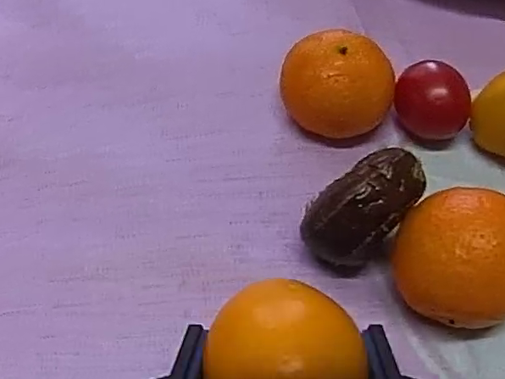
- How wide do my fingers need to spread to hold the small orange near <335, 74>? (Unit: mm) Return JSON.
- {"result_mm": 43}
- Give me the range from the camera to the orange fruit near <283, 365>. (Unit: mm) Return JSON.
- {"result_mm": 95}
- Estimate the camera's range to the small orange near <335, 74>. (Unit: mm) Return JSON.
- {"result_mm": 180}
